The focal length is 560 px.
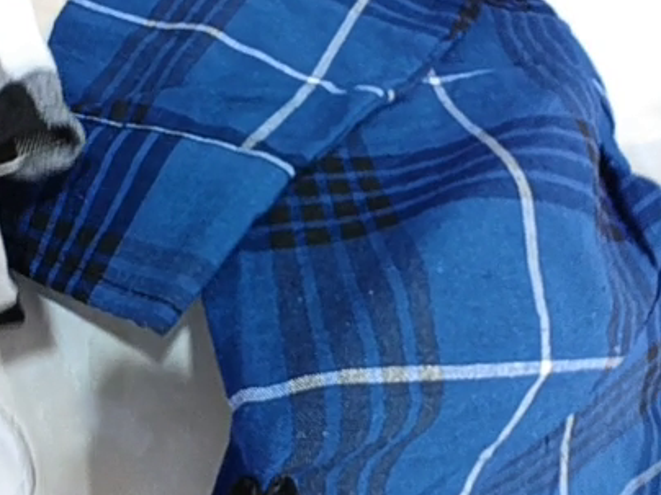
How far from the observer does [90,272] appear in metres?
0.16

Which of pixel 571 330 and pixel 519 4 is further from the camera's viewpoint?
pixel 519 4

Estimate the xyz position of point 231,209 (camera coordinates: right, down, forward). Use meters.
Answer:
(-0.030, -0.011, 0.164)

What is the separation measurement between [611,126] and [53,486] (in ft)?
0.89

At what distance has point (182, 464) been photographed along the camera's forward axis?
17.1cm

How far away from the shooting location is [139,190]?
6.32 inches

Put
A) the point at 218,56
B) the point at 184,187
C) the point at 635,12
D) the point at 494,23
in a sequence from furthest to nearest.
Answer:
the point at 635,12 → the point at 494,23 → the point at 218,56 → the point at 184,187

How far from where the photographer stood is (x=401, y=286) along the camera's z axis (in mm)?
155

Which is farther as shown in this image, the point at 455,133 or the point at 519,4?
the point at 519,4

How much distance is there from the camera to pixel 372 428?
137 mm

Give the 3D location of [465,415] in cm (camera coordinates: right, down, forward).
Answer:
(3.8, 4.7, 14.8)

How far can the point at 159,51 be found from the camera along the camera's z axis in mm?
182

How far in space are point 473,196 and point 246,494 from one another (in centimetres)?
11.4

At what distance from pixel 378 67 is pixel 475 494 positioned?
6.33 inches

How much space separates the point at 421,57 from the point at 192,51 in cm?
8.8

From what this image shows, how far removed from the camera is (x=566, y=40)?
0.708 feet

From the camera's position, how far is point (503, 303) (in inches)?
6.16

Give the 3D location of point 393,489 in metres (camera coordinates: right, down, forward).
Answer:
(0.018, 0.065, 0.140)

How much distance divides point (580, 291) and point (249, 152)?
115mm

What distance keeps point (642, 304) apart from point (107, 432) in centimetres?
21.6

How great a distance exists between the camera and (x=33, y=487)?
0.509ft

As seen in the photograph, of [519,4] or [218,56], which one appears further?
[519,4]

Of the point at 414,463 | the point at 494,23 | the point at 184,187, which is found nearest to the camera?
the point at 414,463
